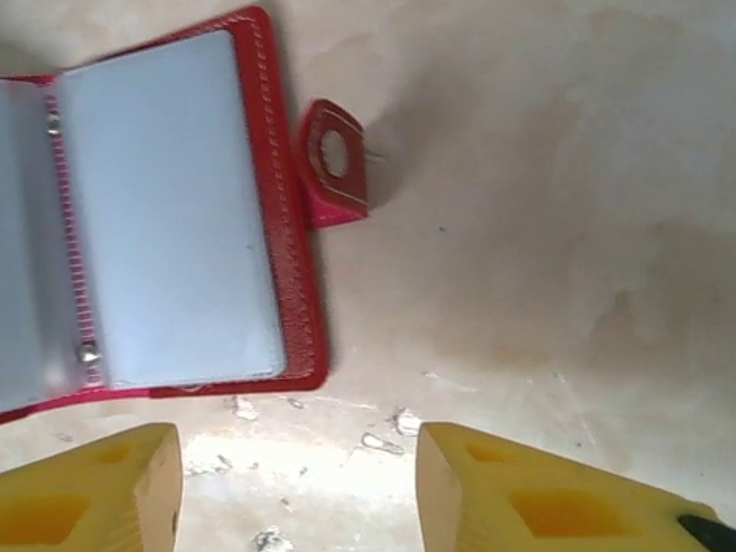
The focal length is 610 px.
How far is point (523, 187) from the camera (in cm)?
14.5
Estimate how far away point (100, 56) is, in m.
0.191
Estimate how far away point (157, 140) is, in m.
0.171
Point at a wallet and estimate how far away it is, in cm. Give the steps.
Pixel: (22, 246)
Edge pixels: (43, 77), (94, 401)
Size in pixels = √((94 - 43)² + (401 - 77)²) = 328 px
Physical size ≈ 10.2 cm
Distance from the camera = focal length × physical size / size in pixels = 610 × 10.2 / 328 = 19.0 cm
